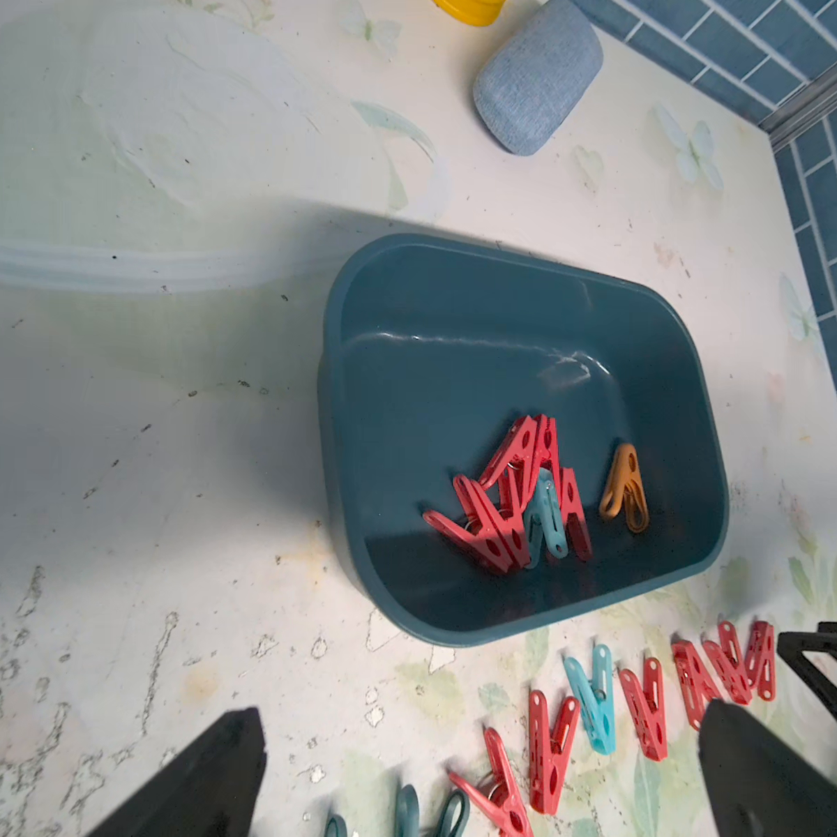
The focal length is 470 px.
Would a small pan to the left move the pale teal clothespin located at x=595, y=692 closer to the edge of the picture?
=> yes
Where, right or left, would the red clip located at x=548, y=745 be in a top-bottom flipped copy of the picture?
=> right
Pushing the pale teal clothespin located at x=595, y=692 rightward: does that bring it nearer the image centre?
=> no
